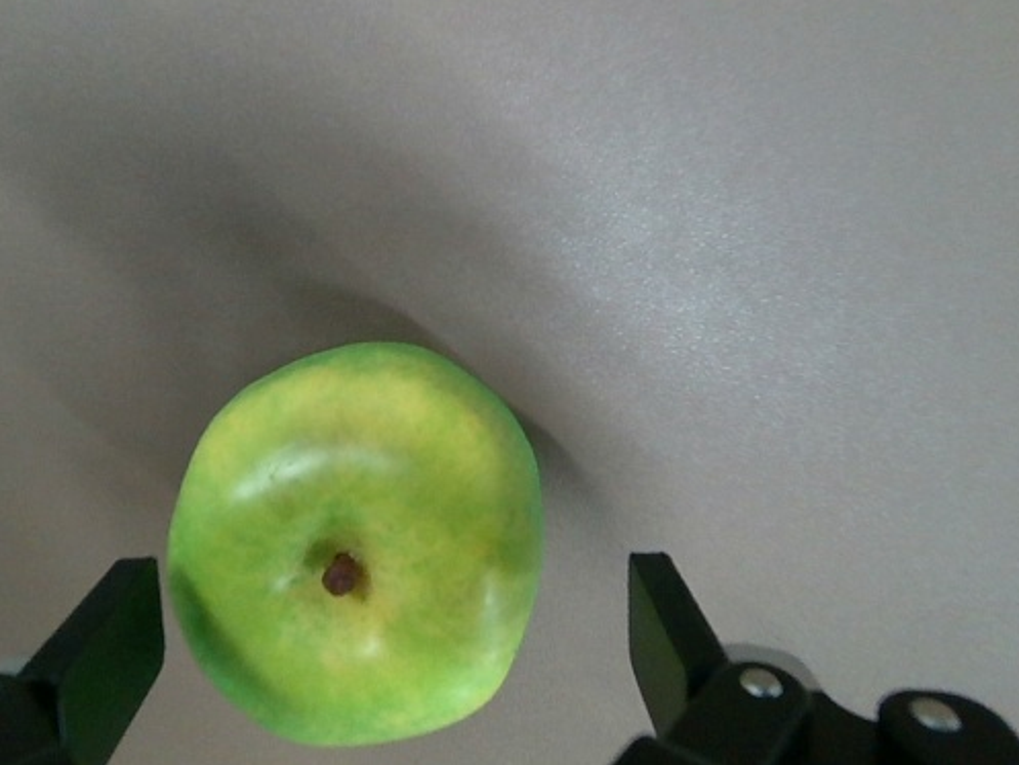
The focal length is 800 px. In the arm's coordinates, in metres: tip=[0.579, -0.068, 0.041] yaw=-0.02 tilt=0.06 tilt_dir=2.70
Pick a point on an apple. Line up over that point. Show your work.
Apple: pixel (355, 540)
Going straight down, the gripper lands at: (395, 569)
Error right in the image ≈ -0.005 m
Error up in the image ≈ 0.015 m
Image right, in the arm's axes = (cos(yaw), sin(yaw)) = (cos(-0.02), sin(-0.02)) = (1.000, -0.020)
Image up, in the arm's axes = (-sin(yaw), cos(yaw)) = (0.020, 1.000)
Move = error right · image right + error up · image up = -0.005 · (1.000, -0.020) + 0.015 · (0.020, 1.000) = (-0.005, 0.015) m
Goal = tip + move = (0.579, -0.068) + (-0.005, 0.015) = (0.574, -0.053) m
Length of the move = √((-0.005)² + 0.015²) = 0.016 m
Lined up before the move (within 0.02 m)? 0.016 < 0.02, so yes
